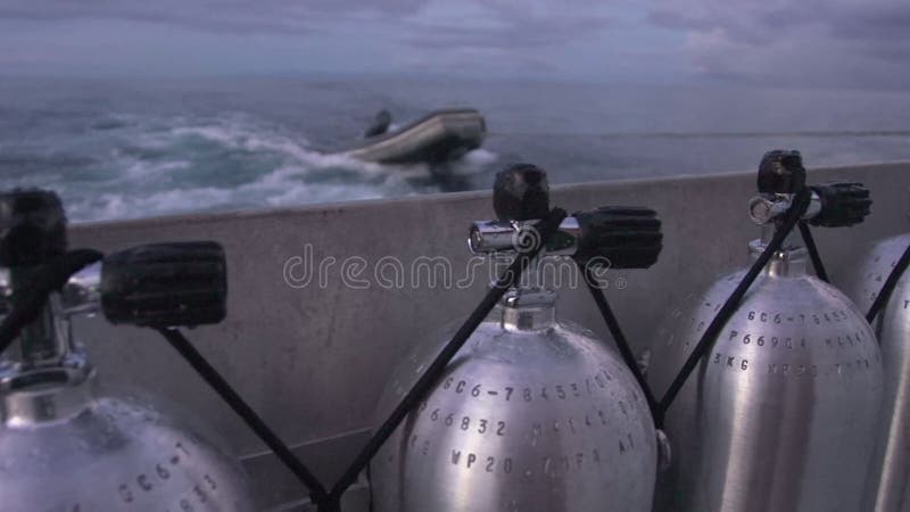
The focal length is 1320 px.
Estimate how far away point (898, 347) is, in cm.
109.6
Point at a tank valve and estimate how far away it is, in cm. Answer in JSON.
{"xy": [582, 238], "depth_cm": 84.7}
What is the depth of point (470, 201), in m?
1.033
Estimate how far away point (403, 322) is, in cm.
101.8
